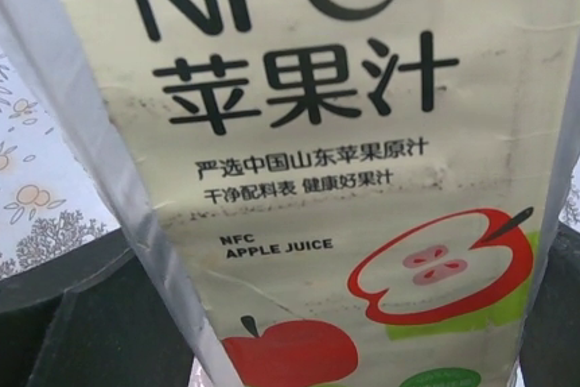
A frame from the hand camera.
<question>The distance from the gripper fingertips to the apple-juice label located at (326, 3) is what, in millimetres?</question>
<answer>103 mm</answer>
